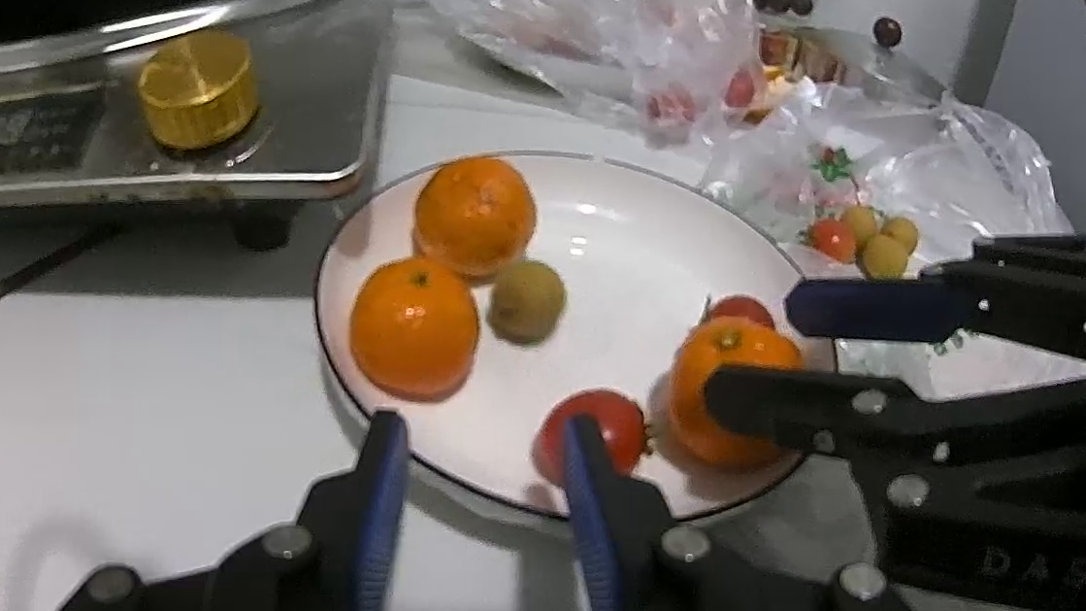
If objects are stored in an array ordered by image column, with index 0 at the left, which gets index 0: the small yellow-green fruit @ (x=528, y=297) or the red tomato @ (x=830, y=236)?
the small yellow-green fruit
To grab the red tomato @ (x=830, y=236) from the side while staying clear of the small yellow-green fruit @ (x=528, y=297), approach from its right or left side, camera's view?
right
